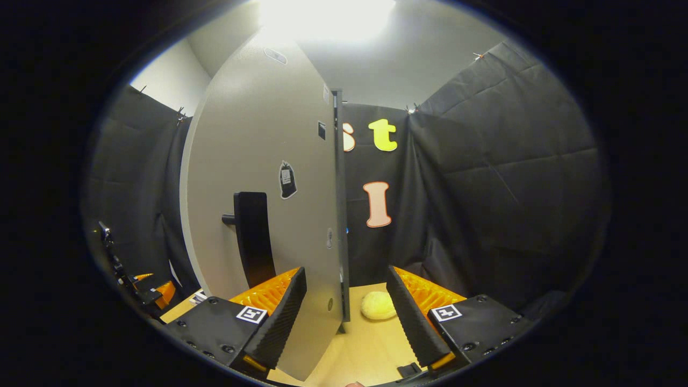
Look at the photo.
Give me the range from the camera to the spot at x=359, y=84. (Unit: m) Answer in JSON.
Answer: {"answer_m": 1.042}
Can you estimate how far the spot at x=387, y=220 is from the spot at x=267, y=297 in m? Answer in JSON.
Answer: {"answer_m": 0.972}
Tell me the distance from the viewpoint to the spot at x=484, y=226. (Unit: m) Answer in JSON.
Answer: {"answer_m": 0.542}
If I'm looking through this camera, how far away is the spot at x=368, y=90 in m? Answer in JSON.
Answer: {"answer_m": 1.064}
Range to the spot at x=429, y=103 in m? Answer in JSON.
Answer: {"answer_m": 0.836}
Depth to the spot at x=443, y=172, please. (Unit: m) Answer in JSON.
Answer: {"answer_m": 0.798}
